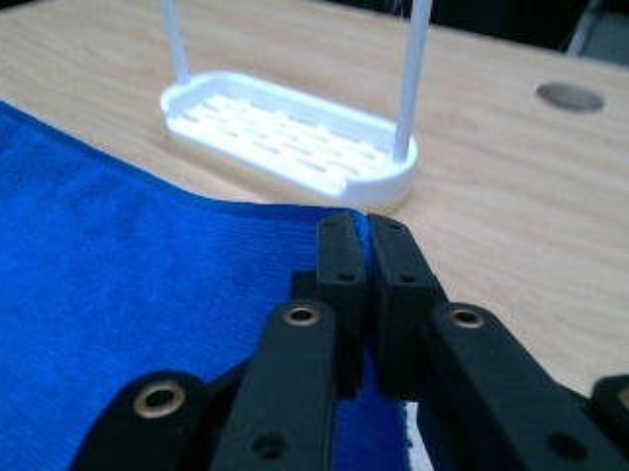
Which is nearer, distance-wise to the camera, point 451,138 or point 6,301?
point 6,301

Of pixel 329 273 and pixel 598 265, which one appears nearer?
pixel 329 273

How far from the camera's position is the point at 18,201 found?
0.743ft

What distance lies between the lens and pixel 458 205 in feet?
0.77

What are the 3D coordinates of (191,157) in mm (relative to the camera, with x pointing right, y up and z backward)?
(-76, 48, -266)

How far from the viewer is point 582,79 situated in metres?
0.35

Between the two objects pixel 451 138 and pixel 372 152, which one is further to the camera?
pixel 451 138

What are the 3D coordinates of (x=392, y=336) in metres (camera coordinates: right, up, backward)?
(0.015, -0.019, -0.080)

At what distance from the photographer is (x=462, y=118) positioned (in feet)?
0.99

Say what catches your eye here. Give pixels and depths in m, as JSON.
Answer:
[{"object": "blue cloth", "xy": [75, 265], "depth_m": 0.200}]

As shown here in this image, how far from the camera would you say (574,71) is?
360mm

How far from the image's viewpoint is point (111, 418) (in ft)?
0.18

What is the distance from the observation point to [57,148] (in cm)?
24.4

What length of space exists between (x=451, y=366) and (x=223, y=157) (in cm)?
21.0

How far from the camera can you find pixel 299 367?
61 millimetres

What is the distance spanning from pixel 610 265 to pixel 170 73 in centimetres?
33.9

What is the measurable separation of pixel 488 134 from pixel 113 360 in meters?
0.26

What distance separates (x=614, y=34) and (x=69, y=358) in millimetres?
1624
